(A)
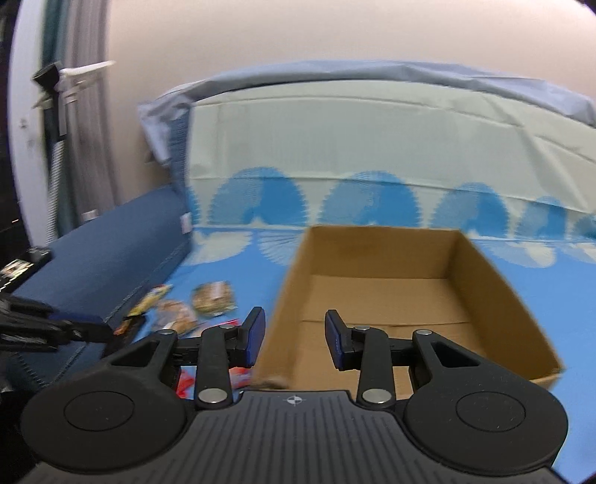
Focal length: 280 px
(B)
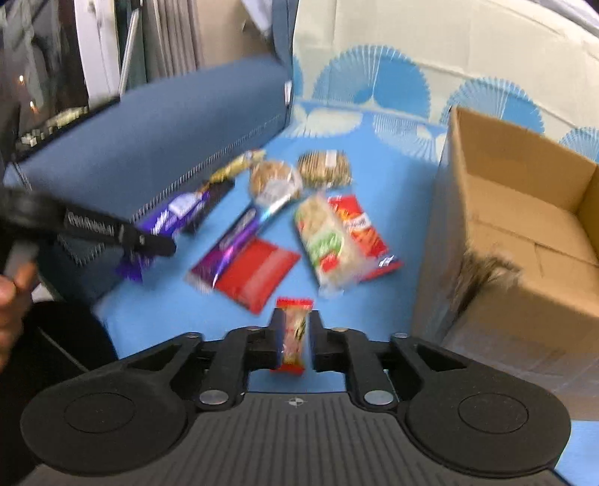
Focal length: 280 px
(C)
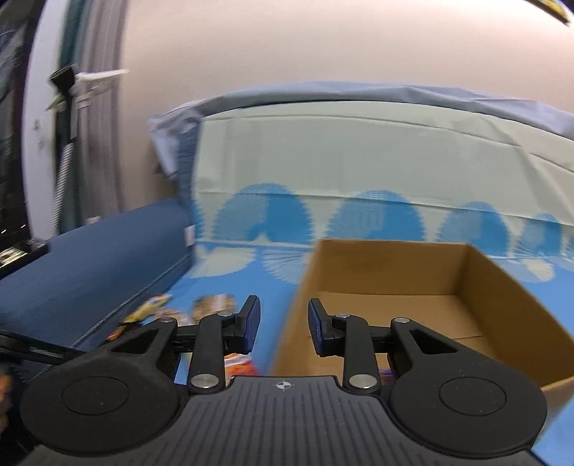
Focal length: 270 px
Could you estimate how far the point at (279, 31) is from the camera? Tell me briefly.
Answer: About 0.710 meters from the camera.
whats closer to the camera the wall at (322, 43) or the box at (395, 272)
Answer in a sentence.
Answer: The box is nearer.
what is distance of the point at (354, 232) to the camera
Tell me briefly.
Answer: Around 0.674 meters.
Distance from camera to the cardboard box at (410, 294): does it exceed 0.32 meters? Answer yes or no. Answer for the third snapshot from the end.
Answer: yes
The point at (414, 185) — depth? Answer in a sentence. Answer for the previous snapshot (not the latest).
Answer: I'd say 0.400 meters.
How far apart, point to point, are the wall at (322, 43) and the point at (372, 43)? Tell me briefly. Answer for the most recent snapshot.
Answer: Close to 0.169 meters.
